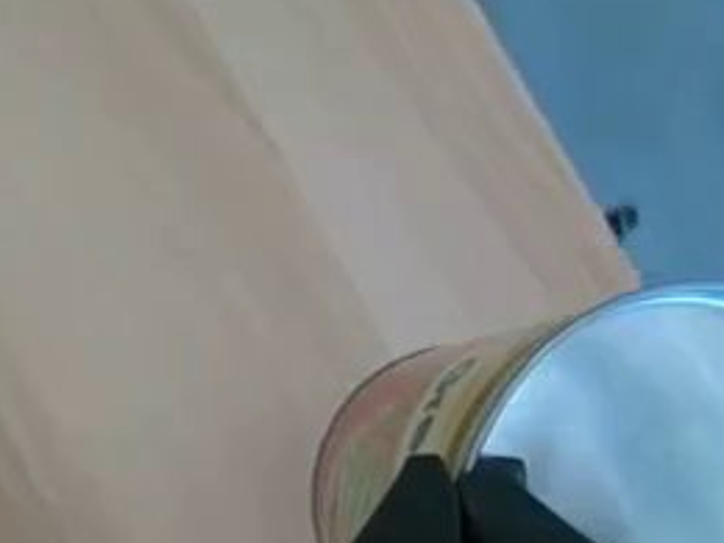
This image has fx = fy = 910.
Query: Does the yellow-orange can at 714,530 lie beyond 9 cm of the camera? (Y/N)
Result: Y
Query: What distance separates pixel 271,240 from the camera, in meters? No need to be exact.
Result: 0.27 m
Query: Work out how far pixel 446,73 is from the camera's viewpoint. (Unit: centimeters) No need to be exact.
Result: 30 cm
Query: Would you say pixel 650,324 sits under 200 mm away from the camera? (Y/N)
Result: Y
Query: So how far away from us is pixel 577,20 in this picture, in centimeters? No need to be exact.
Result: 157 cm
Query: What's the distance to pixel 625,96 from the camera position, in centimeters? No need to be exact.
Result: 156 cm
